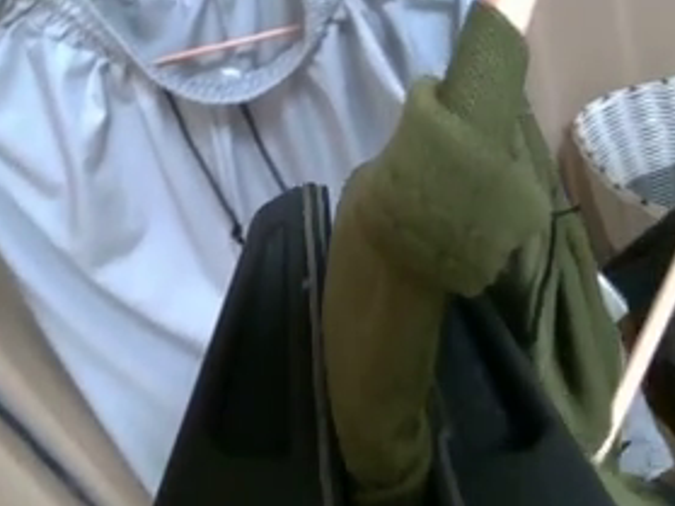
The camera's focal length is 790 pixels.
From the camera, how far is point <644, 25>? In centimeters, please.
Its depth is about 121.8 centimeters.
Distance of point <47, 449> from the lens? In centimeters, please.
The depth is 78.7 centimeters.
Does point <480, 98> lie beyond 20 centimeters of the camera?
No.
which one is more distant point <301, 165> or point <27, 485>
Point <27, 485> is the more distant one.
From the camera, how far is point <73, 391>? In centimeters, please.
About 79.3 centimeters.
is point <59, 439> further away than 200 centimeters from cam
No.
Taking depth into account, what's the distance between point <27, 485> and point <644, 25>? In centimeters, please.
About 105.6 centimeters apart.
